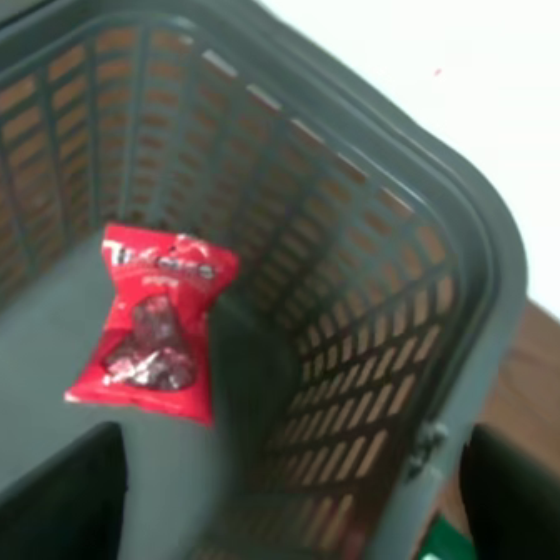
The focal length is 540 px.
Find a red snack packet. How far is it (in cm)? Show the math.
Location: (172, 270)
Edge pixels: (138, 408), (168, 234)
Apparent span = sqrt((168 - 138)^2 + (408 - 234)^2) = 177 px
Real span ≈ 14.8 cm
Depth = focal length * real span / apparent span = 540 * 14.8 / 177 = 45.2 cm
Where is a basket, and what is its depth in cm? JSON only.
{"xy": [112, 99], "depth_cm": 36.6}
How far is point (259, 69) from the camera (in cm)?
33.4
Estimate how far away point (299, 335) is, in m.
0.479
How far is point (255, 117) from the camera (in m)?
0.359
